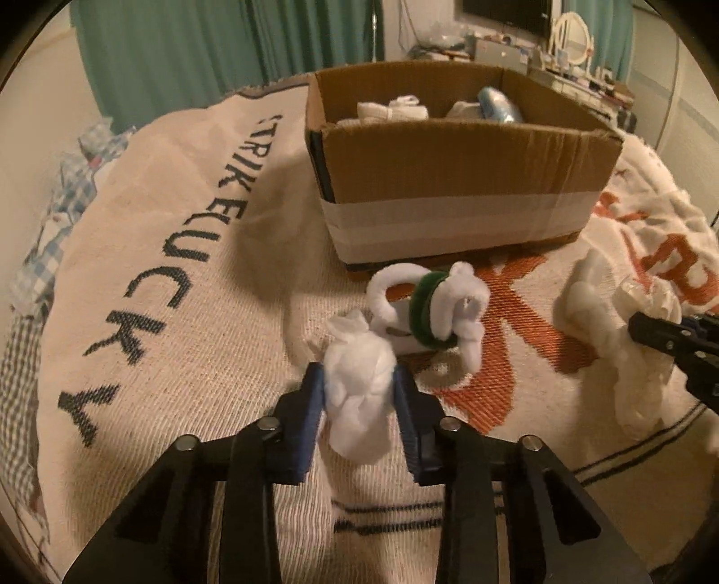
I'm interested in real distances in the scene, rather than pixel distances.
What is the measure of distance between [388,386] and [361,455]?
3.5 cm

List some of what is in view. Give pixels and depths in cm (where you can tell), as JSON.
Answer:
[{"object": "cluttered dresser", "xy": [575, 68]}, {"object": "green collar", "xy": [422, 311], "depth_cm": 13.0}, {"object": "cardboard box", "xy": [458, 180], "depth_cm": 12.1}]

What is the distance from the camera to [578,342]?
14.0cm

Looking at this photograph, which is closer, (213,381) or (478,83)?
(213,381)

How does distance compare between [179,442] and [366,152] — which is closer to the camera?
[179,442]

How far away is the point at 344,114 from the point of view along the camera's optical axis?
237 millimetres

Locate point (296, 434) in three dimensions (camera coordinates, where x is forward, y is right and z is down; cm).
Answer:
(7.6, -1.8, 4.0)

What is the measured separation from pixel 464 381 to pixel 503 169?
0.116 m

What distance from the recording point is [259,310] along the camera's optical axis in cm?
17.2

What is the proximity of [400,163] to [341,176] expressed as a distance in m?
0.027

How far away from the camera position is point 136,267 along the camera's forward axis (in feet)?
0.460

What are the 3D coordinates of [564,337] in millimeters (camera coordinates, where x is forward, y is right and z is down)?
(144, 137, 23)

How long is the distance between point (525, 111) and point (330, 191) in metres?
0.245

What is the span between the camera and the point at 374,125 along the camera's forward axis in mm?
98

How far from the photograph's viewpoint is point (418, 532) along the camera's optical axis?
9.8 cm

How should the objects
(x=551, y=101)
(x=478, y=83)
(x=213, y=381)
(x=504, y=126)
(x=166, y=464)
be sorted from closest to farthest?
(x=166, y=464)
(x=504, y=126)
(x=213, y=381)
(x=551, y=101)
(x=478, y=83)

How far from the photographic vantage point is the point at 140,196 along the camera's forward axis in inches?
7.44

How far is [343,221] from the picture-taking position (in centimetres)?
14.0
